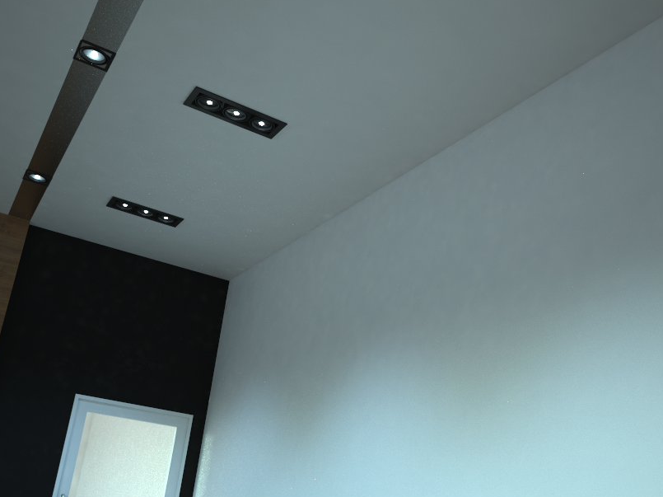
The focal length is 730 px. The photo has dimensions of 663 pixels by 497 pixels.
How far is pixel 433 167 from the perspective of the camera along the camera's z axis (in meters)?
5.11

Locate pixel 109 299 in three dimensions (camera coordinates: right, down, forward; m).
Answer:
(-2.27, 0.53, 7.56)

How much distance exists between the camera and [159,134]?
5372 millimetres

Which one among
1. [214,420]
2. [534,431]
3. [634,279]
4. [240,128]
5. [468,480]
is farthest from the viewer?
[214,420]

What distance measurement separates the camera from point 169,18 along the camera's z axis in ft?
13.6

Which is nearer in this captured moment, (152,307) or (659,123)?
(659,123)

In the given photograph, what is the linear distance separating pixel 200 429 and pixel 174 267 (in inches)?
69.3

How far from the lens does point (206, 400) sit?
25.4 ft

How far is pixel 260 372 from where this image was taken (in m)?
6.76

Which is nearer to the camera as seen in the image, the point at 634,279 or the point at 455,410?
the point at 634,279

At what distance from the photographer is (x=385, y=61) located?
425cm

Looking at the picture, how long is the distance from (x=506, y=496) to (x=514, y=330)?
875 millimetres

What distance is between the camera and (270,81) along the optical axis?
15.0 feet

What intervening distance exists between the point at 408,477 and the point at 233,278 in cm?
429

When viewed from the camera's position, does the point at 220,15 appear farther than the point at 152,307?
No

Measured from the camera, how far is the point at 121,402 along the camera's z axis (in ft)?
24.0

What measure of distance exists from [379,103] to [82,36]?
1.79 meters

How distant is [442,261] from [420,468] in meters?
1.31

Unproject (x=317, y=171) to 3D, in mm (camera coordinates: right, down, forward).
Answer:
(-103, -580, 5574)

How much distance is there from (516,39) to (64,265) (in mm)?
5222

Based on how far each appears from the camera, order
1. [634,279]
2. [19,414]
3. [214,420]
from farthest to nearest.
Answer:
1. [214,420]
2. [19,414]
3. [634,279]

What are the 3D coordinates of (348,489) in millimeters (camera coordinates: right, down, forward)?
(116, 1640, 4854)

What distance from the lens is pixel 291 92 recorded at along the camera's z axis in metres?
4.66
